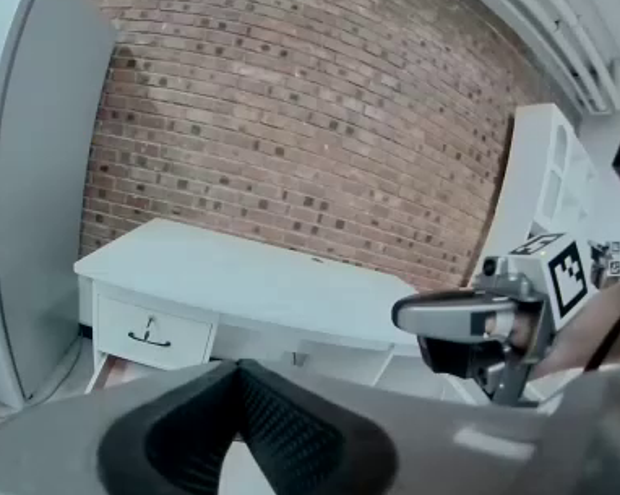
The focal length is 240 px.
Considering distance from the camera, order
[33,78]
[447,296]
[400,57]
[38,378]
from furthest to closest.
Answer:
[400,57] > [38,378] > [33,78] > [447,296]

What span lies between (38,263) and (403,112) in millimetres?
1694

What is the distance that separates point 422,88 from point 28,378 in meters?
2.207

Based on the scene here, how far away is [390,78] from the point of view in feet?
3.522

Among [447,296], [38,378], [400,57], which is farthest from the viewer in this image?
[400,57]

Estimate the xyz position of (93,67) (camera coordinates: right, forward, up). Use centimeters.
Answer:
(-74.3, 53.9, 68.8)

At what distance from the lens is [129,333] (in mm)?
502

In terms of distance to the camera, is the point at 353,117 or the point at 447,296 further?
the point at 353,117

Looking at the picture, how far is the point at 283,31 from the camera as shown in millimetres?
868

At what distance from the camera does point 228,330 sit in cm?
108.0

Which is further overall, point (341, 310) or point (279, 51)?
point (279, 51)

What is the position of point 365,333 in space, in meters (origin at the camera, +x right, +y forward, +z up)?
(0.145, 0.614, -0.213)

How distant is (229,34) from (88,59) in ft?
1.918

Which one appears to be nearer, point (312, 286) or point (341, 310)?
point (341, 310)

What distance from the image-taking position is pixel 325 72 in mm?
977

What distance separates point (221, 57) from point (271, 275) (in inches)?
36.20

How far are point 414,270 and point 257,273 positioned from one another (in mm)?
1033

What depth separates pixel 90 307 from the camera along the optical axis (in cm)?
91.4

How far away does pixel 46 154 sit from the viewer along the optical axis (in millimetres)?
450

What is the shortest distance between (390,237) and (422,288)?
438mm

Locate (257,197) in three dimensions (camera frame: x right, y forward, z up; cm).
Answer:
(-22.5, 104.4, 22.3)

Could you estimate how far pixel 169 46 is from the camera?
737 millimetres

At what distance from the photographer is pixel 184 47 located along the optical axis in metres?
0.761
